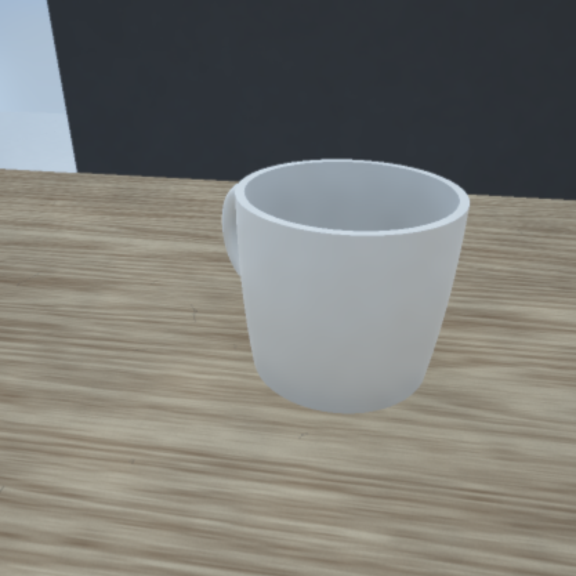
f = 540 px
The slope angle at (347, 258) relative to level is 89°.
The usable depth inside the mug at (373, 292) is 80 mm.
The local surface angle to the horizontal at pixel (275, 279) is 88°.
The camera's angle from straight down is 61°.
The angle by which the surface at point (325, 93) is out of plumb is 0°.
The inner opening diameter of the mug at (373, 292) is 91 mm.
